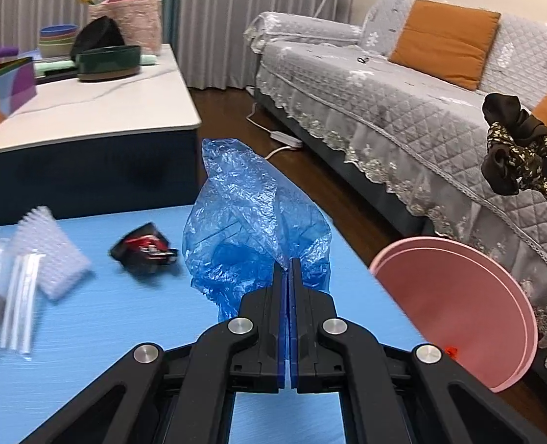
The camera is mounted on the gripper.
Depth check: which is nearer the camera, the spot at pixel column 436, row 168 or the black-and-red wrapper near column 144, row 254? -> black-and-red wrapper near column 144, row 254
Compute the depth of the white counter near column 43, row 122 in camera coordinates. Give it in inches. No need to be exact. -> 11
Q: distance between the white counter near column 43, row 122 and the scrunchie near column 518, row 153 in inches? No need to be exact. -> 19
Depth reading at the scrunchie near column 518, row 153 in inches? No need to be exact. -> 5
What's the depth to the crumpled blue plastic bag near column 251, row 215 in inches? No need to be exact. -> 5
Which one is farther, camera-wise: the spot at pixel column 441, row 326 or the spot at pixel column 158, row 46? -> spot at pixel column 158, row 46
Depth to the spot at pixel column 396, row 75, please. Give it in inches. No need to be exact. -> 34
How far from the black-and-red wrapper near column 144, row 254 is the spot at pixel column 158, row 46 in inches? No need to be exact. -> 29
